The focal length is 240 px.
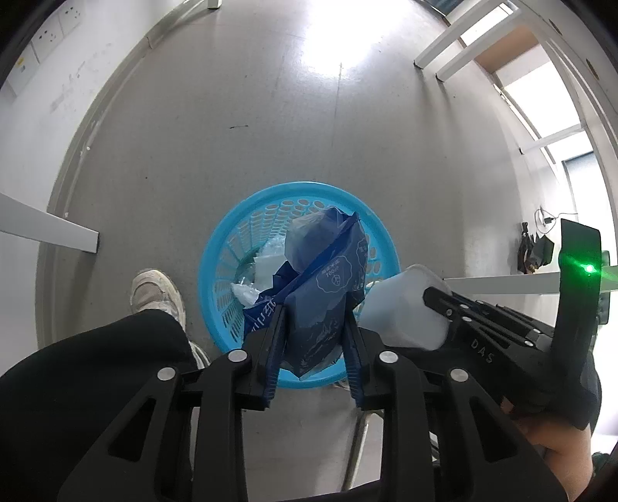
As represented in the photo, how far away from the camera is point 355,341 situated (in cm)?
9.2

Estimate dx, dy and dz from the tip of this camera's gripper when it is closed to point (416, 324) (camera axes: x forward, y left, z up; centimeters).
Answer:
(4.2, -8.4, -2.0)

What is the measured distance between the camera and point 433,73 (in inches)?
34.67

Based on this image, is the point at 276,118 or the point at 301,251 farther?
the point at 276,118

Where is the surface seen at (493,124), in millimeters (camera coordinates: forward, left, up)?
(1040, -1193, 868)

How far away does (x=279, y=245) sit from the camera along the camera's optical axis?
49.1cm

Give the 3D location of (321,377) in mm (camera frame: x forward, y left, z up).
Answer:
(291, -14, -162)

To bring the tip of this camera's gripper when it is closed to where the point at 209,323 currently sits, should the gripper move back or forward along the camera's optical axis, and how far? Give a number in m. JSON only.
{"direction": "forward", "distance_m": 0.124}

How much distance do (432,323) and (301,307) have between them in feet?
0.428

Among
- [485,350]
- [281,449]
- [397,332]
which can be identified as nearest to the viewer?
[485,350]

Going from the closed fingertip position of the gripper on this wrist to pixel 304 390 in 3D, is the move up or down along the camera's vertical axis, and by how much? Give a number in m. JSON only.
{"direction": "down", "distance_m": 0.300}

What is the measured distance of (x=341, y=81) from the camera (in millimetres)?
665

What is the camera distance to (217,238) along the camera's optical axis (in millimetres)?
273

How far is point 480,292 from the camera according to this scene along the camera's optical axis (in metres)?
0.551

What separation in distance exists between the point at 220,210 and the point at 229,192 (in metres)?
0.048

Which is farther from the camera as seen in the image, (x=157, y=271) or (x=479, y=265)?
(x=479, y=265)

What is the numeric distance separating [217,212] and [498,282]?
0.737 meters

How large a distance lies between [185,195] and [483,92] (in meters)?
2.023

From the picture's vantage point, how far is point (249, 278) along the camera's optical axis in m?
0.504

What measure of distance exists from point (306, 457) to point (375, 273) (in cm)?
57.7

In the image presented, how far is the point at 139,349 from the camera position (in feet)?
0.695

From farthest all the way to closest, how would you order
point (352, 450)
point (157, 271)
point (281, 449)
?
1. point (352, 450)
2. point (281, 449)
3. point (157, 271)

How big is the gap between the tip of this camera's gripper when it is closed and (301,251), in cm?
3.8

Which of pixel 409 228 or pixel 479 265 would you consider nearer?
pixel 409 228

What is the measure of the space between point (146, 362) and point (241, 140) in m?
0.537

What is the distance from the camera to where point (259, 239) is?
1.542 feet

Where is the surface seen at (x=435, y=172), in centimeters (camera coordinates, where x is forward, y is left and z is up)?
(74.6, -45.1, 30.5)
